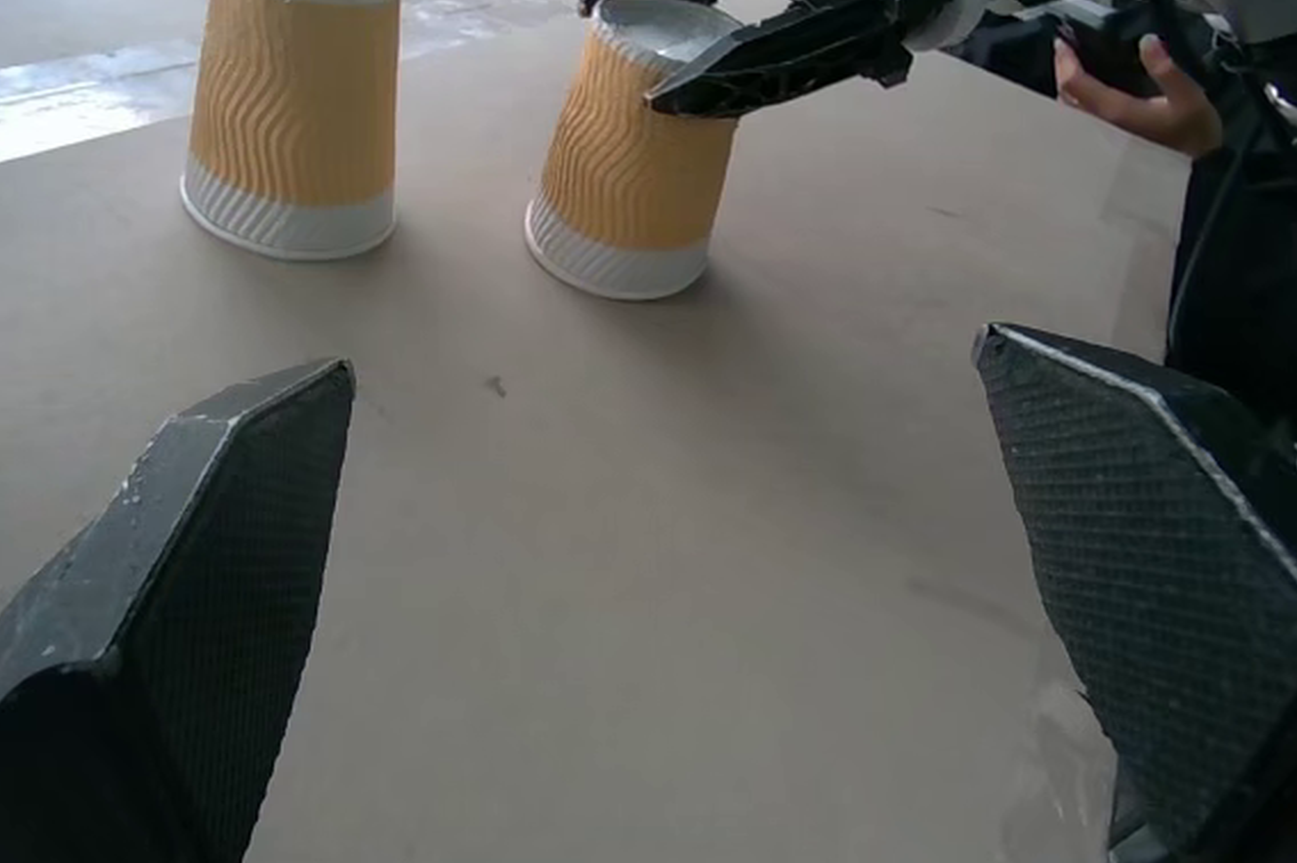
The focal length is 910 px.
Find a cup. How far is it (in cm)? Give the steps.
Position in the image: (293, 140)
Edges: (199, 79), (393, 109)
Apparent size = √((393 − 199)² + (109 − 79)²) = 196 px
Physical size ≈ 5.8 cm
Depth = focal length × physical size / apparent size = 910 × 5.8 / 196 = 26.9 cm
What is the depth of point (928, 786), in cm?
18.9
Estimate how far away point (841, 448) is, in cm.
27.5
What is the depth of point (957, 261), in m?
0.41
